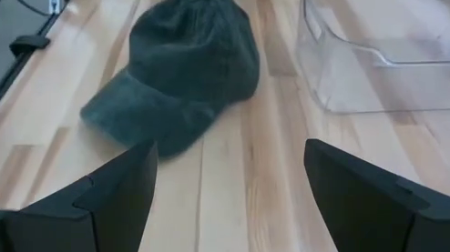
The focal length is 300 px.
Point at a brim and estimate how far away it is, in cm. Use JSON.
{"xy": [134, 114], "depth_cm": 31.7}
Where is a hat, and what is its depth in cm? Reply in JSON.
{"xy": [189, 74], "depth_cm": 33.3}
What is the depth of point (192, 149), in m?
0.331
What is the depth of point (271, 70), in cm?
41.8
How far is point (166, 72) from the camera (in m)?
0.333
